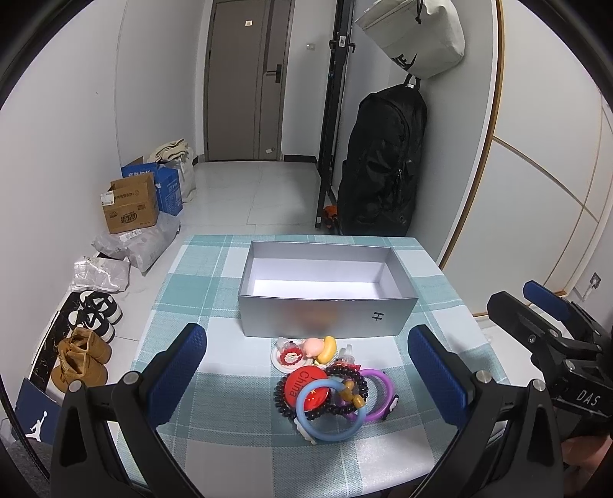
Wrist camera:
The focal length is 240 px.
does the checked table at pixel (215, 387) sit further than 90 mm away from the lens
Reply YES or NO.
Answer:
YES.
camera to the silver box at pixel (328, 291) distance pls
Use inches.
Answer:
About 12.2 in.
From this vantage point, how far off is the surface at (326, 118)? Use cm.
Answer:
Looks like 190.1 cm.
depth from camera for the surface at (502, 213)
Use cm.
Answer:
Estimated at 41.8 cm.
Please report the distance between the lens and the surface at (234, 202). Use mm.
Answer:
Maybe 1487 mm.
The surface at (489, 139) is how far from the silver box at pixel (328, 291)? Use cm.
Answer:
I'd say 43.1 cm.
